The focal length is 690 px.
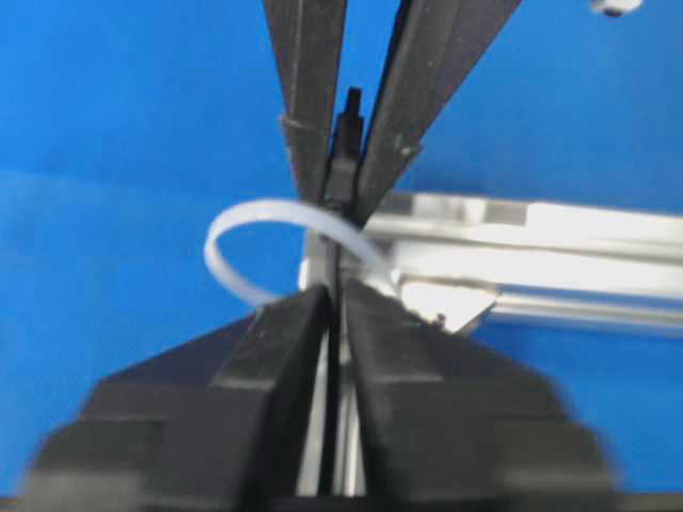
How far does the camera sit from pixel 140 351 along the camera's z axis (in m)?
0.213

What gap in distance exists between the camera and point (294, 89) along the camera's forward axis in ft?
0.431

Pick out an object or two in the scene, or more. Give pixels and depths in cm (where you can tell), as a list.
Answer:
- plug (344, 160): 14.6 cm
- thin wire (333, 353)

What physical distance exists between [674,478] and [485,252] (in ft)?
0.283

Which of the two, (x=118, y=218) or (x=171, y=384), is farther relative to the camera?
(x=118, y=218)

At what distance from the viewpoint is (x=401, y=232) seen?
208mm

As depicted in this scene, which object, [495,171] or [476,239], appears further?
[495,171]

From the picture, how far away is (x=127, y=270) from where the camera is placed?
227mm

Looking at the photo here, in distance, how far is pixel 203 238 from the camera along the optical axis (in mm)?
235

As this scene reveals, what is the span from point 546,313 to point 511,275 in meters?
0.022

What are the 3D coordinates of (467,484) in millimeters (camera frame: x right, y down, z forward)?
(13, 22, 70)

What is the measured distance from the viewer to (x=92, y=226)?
23.5 centimetres

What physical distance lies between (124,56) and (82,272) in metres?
0.100

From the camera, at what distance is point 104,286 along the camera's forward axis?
0.735ft

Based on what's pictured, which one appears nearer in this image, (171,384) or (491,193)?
(171,384)

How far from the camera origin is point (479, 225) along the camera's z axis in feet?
0.683

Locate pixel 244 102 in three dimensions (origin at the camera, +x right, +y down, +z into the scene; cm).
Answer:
(-3.6, -6.3, 26.7)

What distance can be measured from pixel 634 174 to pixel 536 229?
77 millimetres
